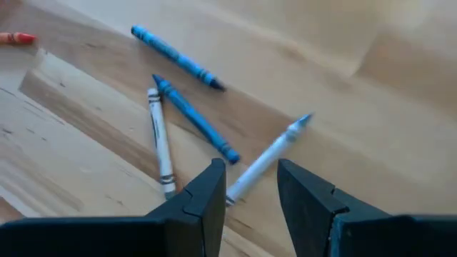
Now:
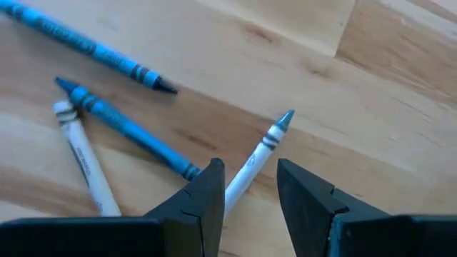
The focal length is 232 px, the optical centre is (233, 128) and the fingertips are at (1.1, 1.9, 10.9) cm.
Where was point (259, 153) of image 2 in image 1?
[279, 143]
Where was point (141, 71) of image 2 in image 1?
[204, 73]
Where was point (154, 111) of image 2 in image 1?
[208, 102]
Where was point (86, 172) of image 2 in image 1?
[157, 136]
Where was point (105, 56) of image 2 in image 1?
[183, 62]
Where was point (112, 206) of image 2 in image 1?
[168, 164]
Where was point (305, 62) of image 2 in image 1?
[327, 77]
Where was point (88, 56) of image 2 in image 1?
[174, 62]
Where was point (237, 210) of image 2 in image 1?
[256, 187]
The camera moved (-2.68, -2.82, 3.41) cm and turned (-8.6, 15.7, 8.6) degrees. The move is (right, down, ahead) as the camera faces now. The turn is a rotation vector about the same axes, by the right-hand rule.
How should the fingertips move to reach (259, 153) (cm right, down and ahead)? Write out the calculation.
Match in image 1: (279, 143)
Lens distortion: small
With the camera's turn undone = (279, 143) rotated by (8.6, -15.7, -8.6) degrees = (214, 106)
Parallax in y = 106 - 153 = -47 px
Pixels from centre = 106 - 128 = -22 px
Depth = (focal length * move down - pixels from centre * move ahead) / parallax = (232 * (-2.82) - (-22) * 3.41) / (-47) = (-654.24 - (-75.02)) / (-47) = -579.22 / (-47) = 12.3 cm
Right of the camera = (x - centre x) * depth / focal length = (259 - 233) * 12.3 / 232 = 1.4 cm
Down from the camera = (y - centre y) * depth / focal length = (153 - 128) * 12.3 / 232 = 1.3 cm
From the fingertips = (right, down, depth) - fingertips = (1.4, 1.3, 12.3) - (1.1, 1.9, 10.9) = (0.3, -0.6, 1.4) cm
Between the fingers? maybe
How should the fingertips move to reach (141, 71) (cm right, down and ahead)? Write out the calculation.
Match in image 1: (204, 73)
Lens distortion: small
With the camera's turn undone = (204, 73) rotated by (8.6, -15.7, -8.6) degrees = (120, 39)
Parallax in y = 39 - 71 = -32 px
Pixels from centre = 39 - 128 = -89 px
Depth = (focal length * move down - pixels from centre * move ahead) / parallax = (232 * (-2.82) - (-89) * 3.41) / (-32) = (-654.24 - (-303.49)) / (-32) = -350.75 / (-32) = 11.0 cm
Right of the camera = (x - centre x) * depth / focal length = (141 - 233) * 11.0 / 232 = -4.4 cm
Down from the camera = (y - centre y) * depth / focal length = (71 - 128) * 11.0 / 232 = -2.7 cm
From the fingertips = (right, down, depth) - fingertips = (-4.4, -2.7, 11.0) - (1.1, 1.9, 10.9) = (-5.5, -4.6, 0.1) cm
Between the fingers? no
